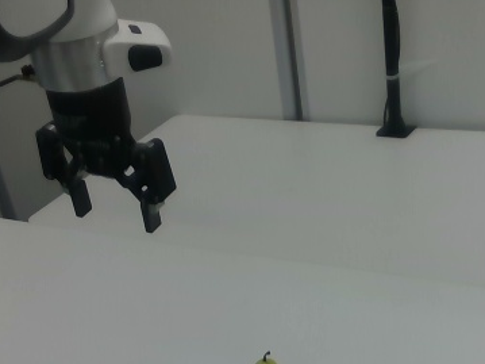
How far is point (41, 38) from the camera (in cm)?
68.2
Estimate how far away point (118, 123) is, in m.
0.804
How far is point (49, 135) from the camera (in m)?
0.855
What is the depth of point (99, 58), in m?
0.751
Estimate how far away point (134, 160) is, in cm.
85.1
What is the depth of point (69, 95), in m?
0.791
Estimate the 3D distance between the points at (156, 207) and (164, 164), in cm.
5.4
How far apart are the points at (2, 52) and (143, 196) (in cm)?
22.1
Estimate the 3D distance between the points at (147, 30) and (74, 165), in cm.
16.0
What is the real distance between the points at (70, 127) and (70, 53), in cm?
7.9
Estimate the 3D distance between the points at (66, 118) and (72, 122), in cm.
0.6
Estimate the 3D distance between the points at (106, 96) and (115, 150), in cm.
6.1
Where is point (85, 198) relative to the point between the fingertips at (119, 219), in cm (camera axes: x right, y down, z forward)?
-3.9, -2.5, 0.9
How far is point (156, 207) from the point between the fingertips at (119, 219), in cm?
6.0
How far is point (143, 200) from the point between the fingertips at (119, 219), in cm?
6.6
